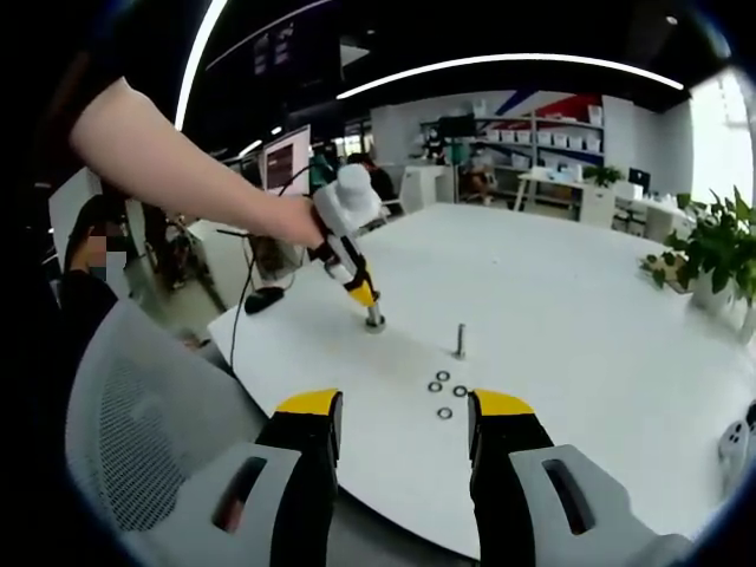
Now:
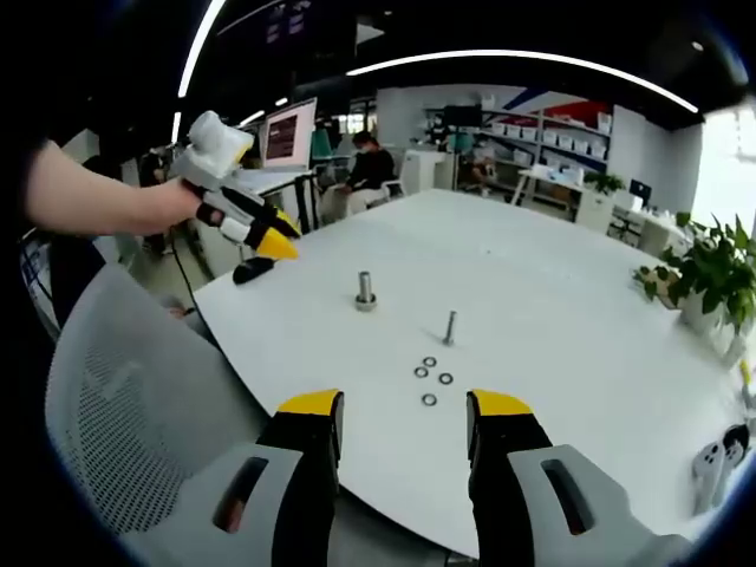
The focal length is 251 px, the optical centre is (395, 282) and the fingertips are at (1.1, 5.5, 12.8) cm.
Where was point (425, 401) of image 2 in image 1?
[440, 415]
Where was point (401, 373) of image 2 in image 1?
[413, 389]
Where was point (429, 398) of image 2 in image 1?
[444, 412]
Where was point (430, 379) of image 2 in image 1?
[444, 393]
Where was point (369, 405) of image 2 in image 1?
[383, 422]
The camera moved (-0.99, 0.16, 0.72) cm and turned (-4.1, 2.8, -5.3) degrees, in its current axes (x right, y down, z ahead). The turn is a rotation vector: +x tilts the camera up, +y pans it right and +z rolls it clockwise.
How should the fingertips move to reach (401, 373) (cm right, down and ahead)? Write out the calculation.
In image 1: (413, 389)
Lens distortion: small
Without the rotation = (413, 389) rotated by (4.1, -2.8, 5.3) degrees = (392, 369)
Disparity in x = 392 − 401 = -9 px, too small to triangulate
Depth by eye ≈ 31.4 cm
Right of the camera ≈ 0.7 cm
Down from the camera ≈ 12.0 cm
From the fingertips = (right, down, depth) − fingertips = (0.7, 12.0, 31.4) − (1.1, 5.5, 12.8) = (-0.4, 6.5, 18.6) cm
Would the fingertips close on that exact spot? no
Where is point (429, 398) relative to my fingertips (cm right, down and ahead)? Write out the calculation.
In image 1: (444, 412)
Lens distortion: too large to triangulate
Depth by eye ≈ 28.1 cm
Right of the camera ≈ 4.1 cm
Down from the camera ≈ 14.2 cm
From the fingertips = (right, down, depth) − fingertips = (4.1, 14.2, 28.1) − (1.1, 5.5, 12.8) = (3.0, 8.7, 15.3) cm
Would the fingertips close on that exact spot? no
